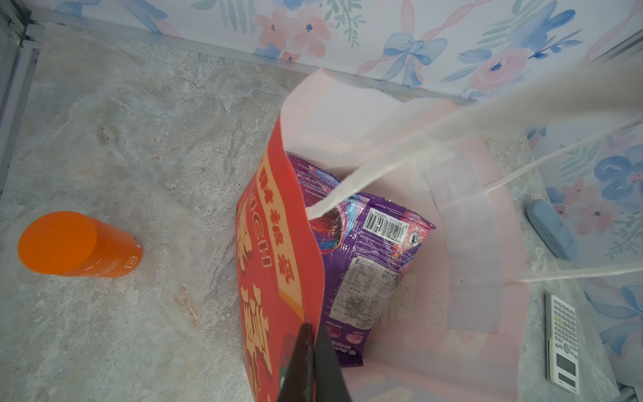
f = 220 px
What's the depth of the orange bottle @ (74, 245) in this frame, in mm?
193 millimetres
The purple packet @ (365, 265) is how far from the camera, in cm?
19.0 centimetres
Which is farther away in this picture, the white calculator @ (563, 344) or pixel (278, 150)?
the white calculator @ (563, 344)
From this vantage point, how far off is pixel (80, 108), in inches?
12.5 inches
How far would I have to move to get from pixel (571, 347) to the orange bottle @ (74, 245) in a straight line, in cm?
86.5 centimetres
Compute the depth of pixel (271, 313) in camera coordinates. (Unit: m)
0.131 metres
